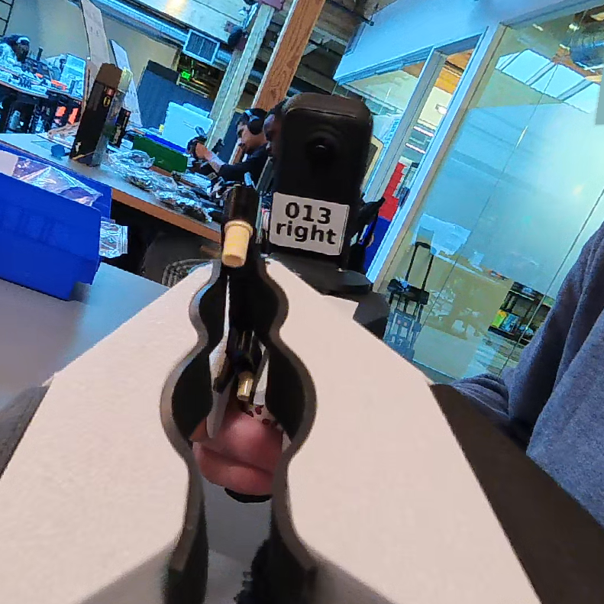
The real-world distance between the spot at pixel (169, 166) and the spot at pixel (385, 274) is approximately 216 cm.
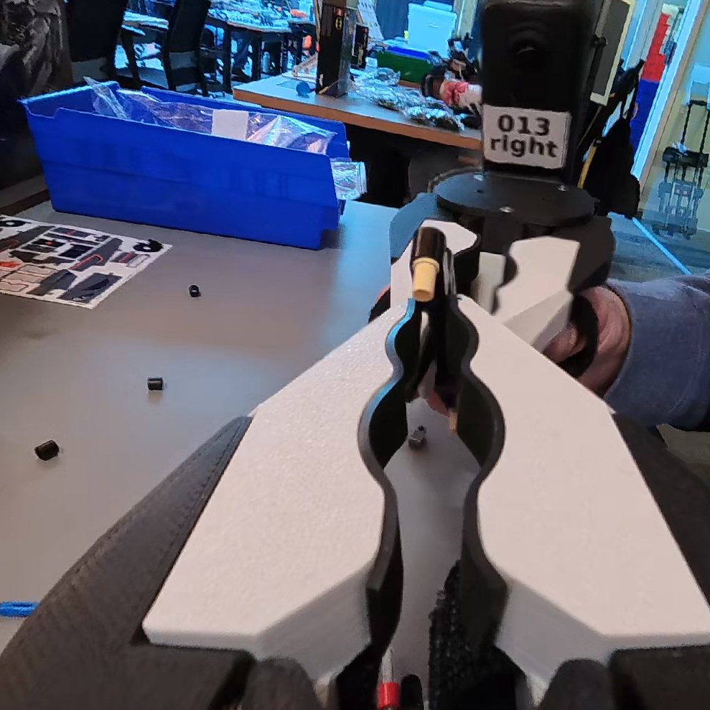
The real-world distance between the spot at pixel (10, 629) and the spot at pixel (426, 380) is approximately 19 cm.
